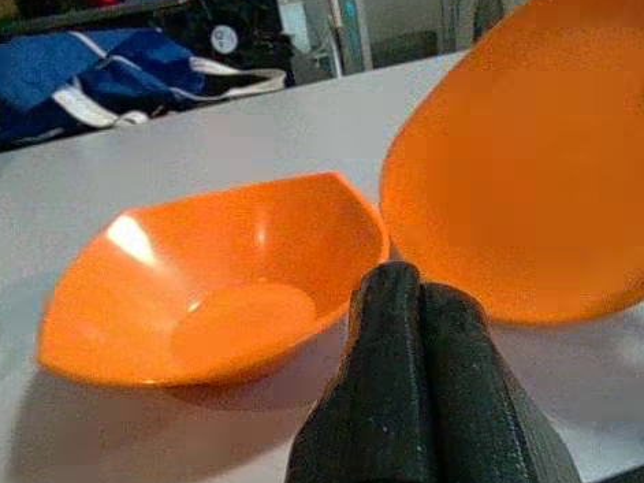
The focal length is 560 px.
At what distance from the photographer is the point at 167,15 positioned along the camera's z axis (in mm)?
1050

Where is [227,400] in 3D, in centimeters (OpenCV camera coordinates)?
(-4.7, 8.0, 27.8)

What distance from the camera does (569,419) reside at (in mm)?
225

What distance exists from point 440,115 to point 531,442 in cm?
33.0

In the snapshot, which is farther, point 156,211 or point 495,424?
point 156,211

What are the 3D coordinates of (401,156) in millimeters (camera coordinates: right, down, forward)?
(54, -57, 374)

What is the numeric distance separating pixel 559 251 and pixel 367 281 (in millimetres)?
217

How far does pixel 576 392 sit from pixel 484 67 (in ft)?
0.710

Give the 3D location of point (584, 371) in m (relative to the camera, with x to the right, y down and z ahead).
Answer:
(0.122, 0.060, 0.244)

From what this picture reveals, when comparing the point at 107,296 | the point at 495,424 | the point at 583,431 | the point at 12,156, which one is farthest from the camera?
the point at 12,156

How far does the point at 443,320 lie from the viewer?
0.077 meters

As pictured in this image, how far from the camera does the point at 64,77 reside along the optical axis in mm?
862

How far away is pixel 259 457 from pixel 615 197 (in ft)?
0.686

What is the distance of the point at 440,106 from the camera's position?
0.369 metres

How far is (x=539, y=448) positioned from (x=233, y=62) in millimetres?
1095

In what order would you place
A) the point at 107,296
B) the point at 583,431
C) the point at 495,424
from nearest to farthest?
the point at 495,424, the point at 583,431, the point at 107,296

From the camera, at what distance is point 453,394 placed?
0.208 ft

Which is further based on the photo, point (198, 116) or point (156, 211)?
point (198, 116)

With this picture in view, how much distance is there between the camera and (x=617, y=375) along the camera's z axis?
239 millimetres

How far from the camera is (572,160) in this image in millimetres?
287

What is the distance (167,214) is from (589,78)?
27.1 cm

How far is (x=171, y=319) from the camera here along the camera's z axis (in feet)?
1.116

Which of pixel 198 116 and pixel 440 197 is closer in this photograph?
pixel 440 197
